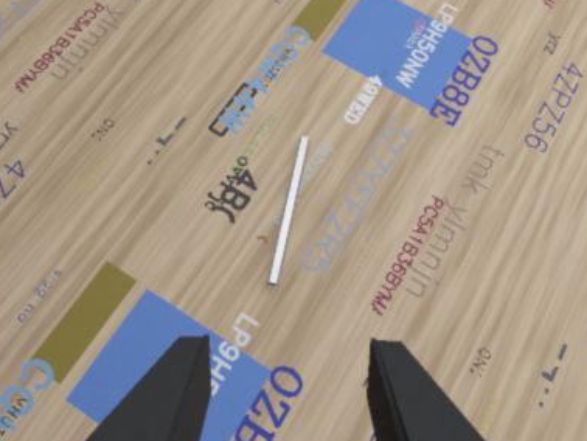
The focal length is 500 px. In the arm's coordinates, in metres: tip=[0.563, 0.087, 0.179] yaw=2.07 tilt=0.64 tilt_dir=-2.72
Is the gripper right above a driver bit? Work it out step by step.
Driver bit: pixel (288, 211)
Going straight down, the gripper lands at: (272, 378)
Error right in the picture: about 0.005 m
Error up in the picture: about 0.065 m
Picture right, in the arm's axes = (cos(yaw), sin(yaw)) = (cos(2.07), sin(2.07)) = (-0.479, 0.878)
Picture up, in the arm's axes = (-sin(yaw), cos(yaw)) = (-0.878, -0.479)
Move = error right * picture right + error up * picture up = 0.005 * (-0.479, 0.878) + 0.065 * (-0.878, -0.479) = (-0.059, -0.027) m
Goal = tip + move = (0.563, 0.087) + (-0.059, -0.027) = (0.504, 0.060) m
Distance to move = sqrt((-0.059)^2 + (-0.027)^2) = 0.065 m
Lined up (within 0.02 m)? 0.065 >= 0.02, so no
